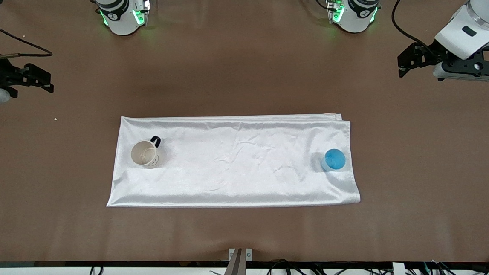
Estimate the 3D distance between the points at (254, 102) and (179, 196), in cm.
46.7
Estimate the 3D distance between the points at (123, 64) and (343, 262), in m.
1.154
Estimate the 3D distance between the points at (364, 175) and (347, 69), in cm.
44.7
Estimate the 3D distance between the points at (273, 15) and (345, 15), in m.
0.312
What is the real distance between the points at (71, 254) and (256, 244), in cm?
63.5
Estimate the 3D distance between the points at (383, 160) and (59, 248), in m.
1.206
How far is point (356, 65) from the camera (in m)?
1.199
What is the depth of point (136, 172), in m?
1.058
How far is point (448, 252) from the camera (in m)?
0.940
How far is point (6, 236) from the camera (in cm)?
99.5
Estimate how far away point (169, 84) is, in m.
1.189
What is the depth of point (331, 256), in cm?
94.7
